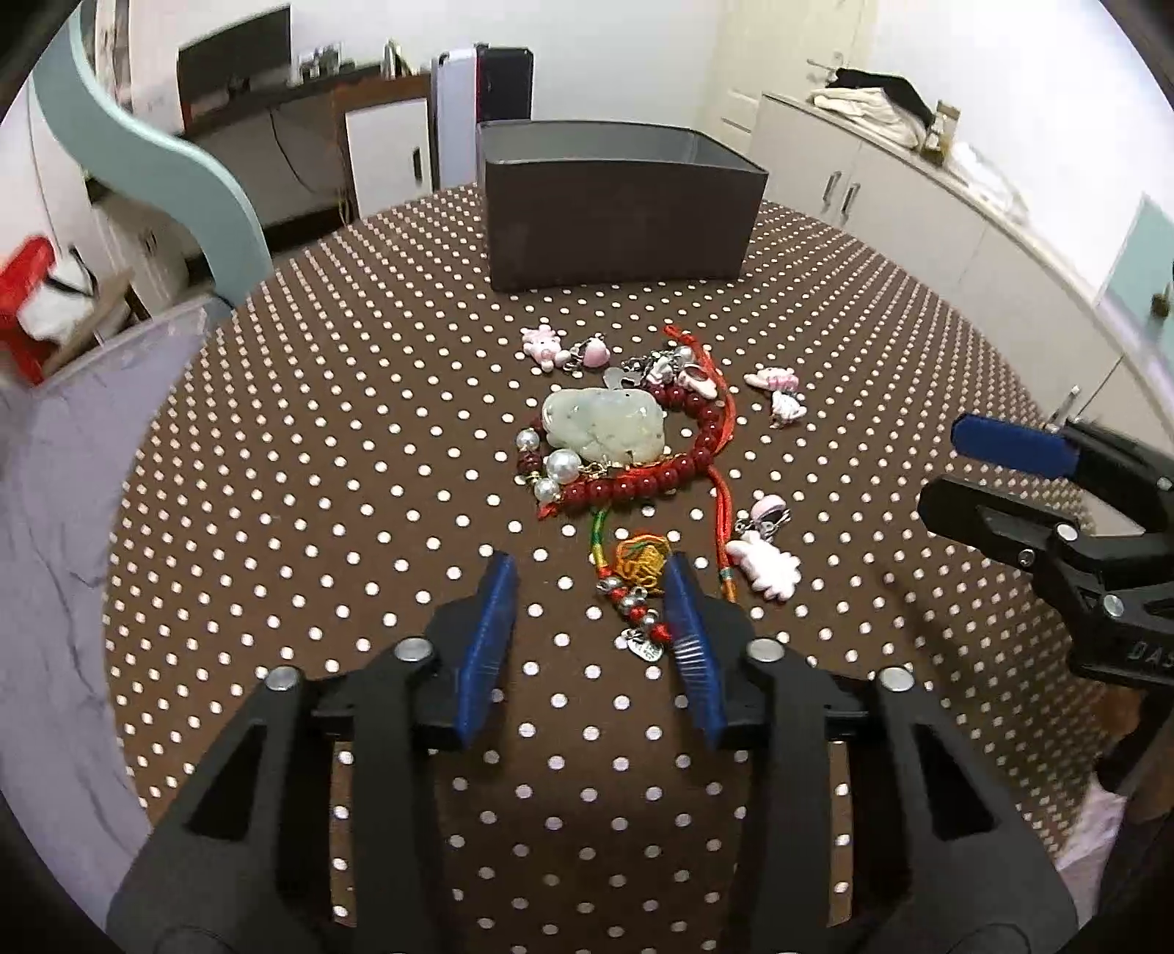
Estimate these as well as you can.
Query: Should the robot plan a narrower path for the dark tin at <621, 206> than for the pale jade pendant?
Result: no
Query: A slot cut to match the width of the dark tin at <621, 206> is used for the pale jade pendant. Is the slot too wide or too narrow for it?
Result: too wide
